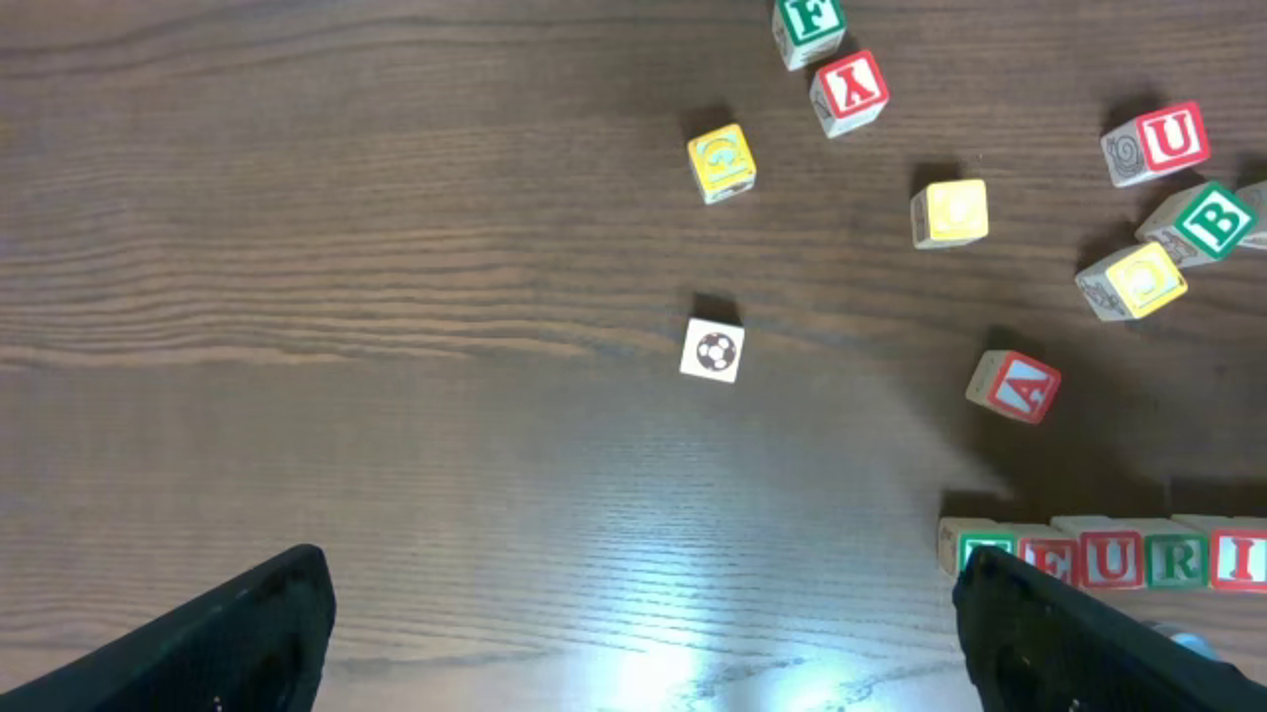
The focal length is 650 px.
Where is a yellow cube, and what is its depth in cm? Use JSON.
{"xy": [723, 165], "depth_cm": 35.1}
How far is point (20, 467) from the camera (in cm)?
43.8
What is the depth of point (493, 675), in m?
0.40
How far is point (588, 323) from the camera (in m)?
0.39
